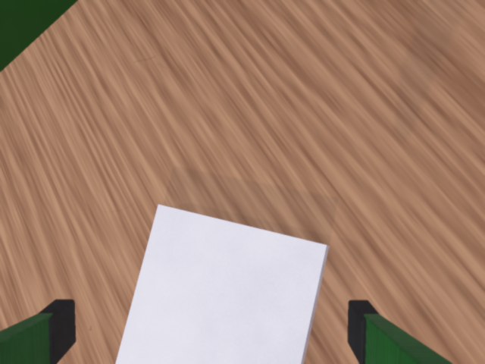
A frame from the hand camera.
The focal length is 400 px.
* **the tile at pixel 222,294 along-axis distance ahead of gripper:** 4.2 centimeters
